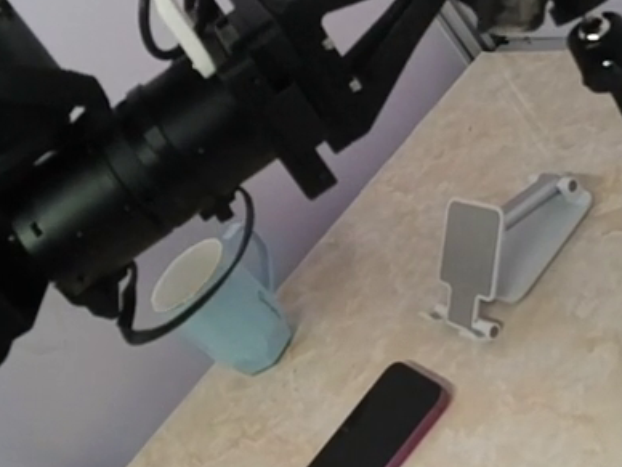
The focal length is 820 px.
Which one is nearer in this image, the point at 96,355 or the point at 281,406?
the point at 281,406

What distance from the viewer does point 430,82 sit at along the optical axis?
93.8cm

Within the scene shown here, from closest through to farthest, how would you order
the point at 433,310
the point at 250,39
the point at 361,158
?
the point at 250,39, the point at 433,310, the point at 361,158

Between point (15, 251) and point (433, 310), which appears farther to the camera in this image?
point (433, 310)

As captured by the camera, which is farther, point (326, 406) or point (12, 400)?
point (12, 400)

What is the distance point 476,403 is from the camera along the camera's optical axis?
1.780 feet

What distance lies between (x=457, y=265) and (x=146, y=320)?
353mm

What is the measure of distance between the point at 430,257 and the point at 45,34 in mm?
400

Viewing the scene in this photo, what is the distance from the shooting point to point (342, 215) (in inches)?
33.16

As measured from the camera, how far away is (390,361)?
2.080ft

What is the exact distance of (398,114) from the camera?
3.030ft

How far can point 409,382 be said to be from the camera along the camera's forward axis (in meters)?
0.59

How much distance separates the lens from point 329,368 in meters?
0.68

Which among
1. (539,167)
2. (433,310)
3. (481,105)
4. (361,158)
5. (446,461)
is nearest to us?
(446,461)

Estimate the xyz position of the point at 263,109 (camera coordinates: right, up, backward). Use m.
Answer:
(-0.017, 0.044, -0.288)

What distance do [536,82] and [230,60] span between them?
1.828ft

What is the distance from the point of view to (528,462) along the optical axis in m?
0.48

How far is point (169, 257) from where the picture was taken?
0.82m

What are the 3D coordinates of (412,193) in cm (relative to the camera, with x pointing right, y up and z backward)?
(9.8, 3.9, -78.5)

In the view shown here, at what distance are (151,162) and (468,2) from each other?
141 mm

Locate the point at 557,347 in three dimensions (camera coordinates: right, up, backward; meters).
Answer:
(0.164, -0.077, -0.530)

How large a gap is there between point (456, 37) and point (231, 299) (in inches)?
17.54

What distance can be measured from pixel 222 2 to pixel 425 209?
11.36 inches
